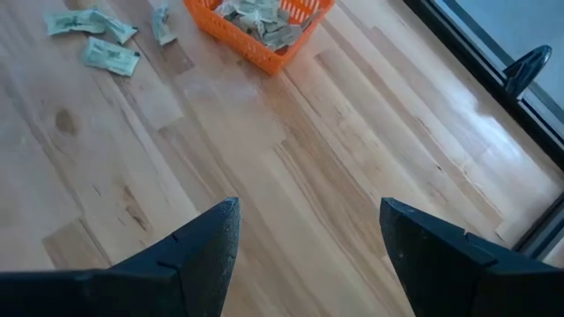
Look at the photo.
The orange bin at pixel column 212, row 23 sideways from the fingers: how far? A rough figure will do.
left by 9 centimeters
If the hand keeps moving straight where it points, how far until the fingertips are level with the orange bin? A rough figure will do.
26 centimeters
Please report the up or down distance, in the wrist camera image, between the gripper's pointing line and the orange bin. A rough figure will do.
up by 9 centimeters
